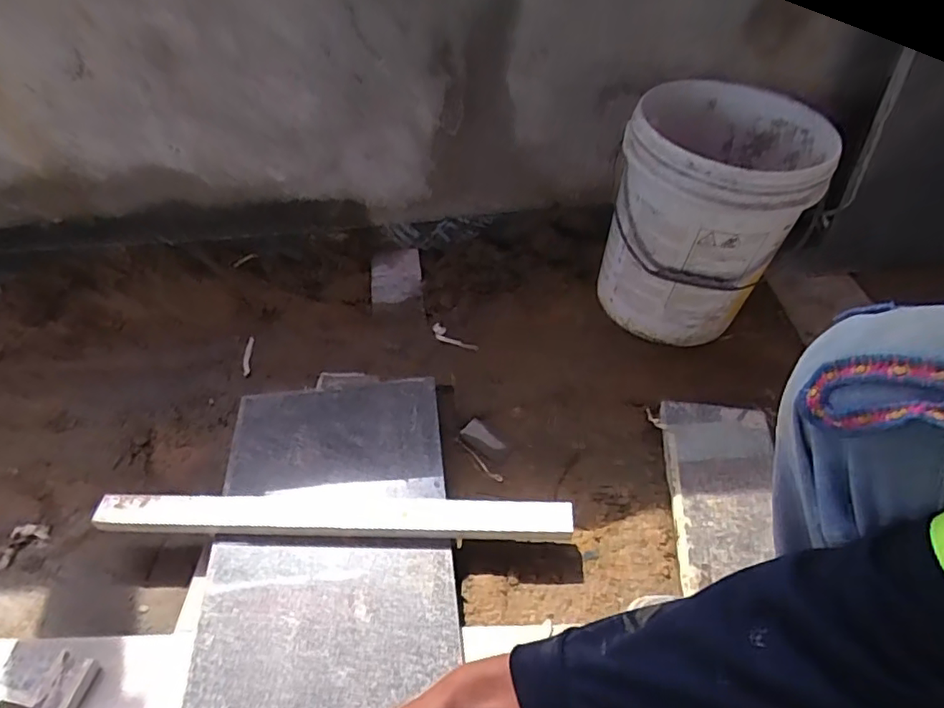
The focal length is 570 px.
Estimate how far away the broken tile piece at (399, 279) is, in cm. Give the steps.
Endpoints: (396, 250), (396, 304)
Real size ≈ 10.8 cm
Size in pixels = 304 − 250 = 54 px
Distance = focal length × real size ÷ size in pixels = 570 × 10.8 ÷ 54 = 114.0 cm
